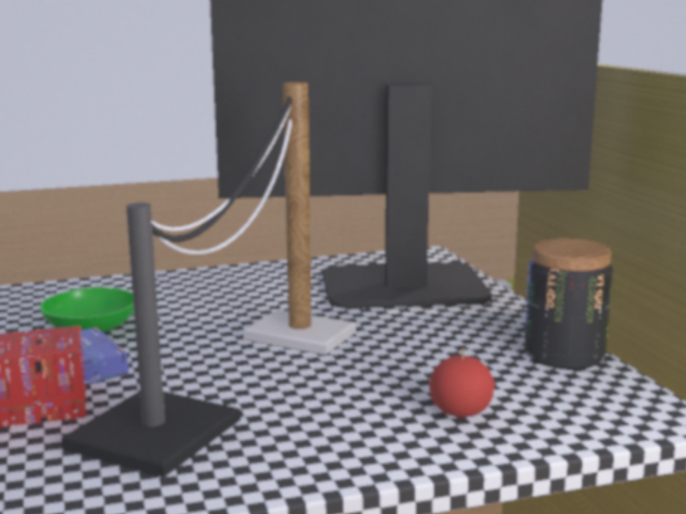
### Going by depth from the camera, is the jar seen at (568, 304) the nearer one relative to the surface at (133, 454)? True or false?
false

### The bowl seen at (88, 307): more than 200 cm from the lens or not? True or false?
false

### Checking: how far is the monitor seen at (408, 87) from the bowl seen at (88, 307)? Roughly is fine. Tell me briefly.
About 50 cm apart.

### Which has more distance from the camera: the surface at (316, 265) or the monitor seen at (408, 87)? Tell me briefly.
The surface at (316, 265) is further.

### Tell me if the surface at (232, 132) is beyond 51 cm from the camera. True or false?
true

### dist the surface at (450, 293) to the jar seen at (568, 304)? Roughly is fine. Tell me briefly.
Looks like 27 cm.

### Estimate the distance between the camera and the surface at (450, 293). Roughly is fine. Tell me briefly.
Depth: 122 cm.

